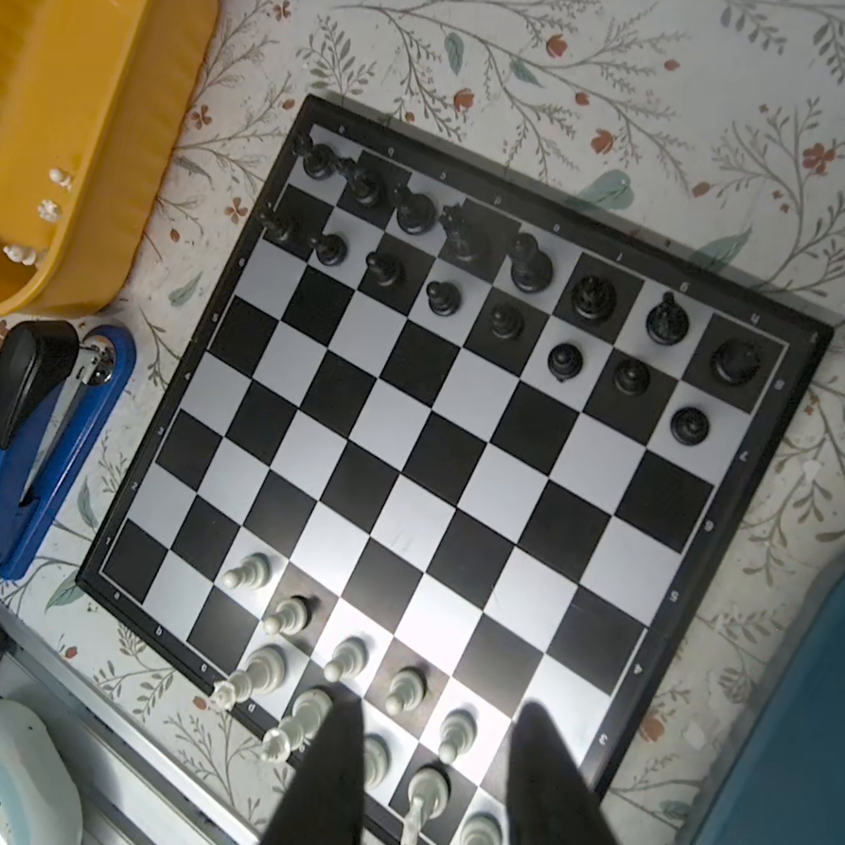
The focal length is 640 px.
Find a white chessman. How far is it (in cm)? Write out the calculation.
Location: (265, 667)
Edges: (218, 709), (282, 655)
Apparent span = √((282 - 218)² + (709 - 655)²) = 84 px
Real span ≈ 3.8 cm
Distance from the camera = focal length × real span / apparent span = 640 × 3.8 / 84 = 29.0 cm
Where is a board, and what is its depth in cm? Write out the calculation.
Location: (485, 510)
Edges: (167, 389), (677, 638)
Apparent span = √((677 - 167)² + (638 - 389)²) = 568 px
Real span ≈ 27.8 cm
Distance from the camera = focal length × real span / apparent span = 640 × 27.8 / 568 = 31.3 cm
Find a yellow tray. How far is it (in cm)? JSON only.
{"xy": [38, 79], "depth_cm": 41.7}
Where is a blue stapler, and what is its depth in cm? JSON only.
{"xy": [57, 383], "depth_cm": 33.8}
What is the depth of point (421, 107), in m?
0.35
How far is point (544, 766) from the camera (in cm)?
7.7
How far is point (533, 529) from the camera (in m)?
0.29
